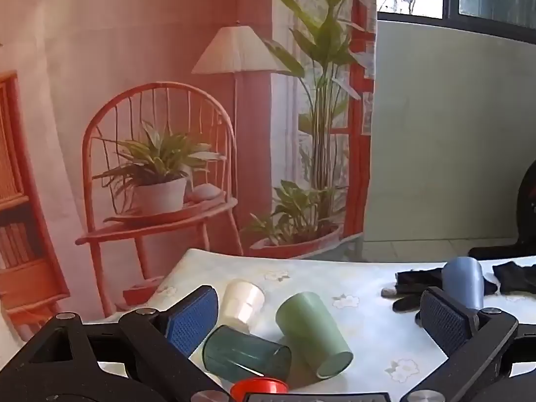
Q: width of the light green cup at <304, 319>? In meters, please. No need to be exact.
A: about 0.06 meters
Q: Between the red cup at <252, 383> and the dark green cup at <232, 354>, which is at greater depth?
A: the dark green cup
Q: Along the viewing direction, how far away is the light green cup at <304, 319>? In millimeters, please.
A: about 441 millimeters
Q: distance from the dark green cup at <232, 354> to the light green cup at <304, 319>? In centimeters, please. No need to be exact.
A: about 10 centimeters
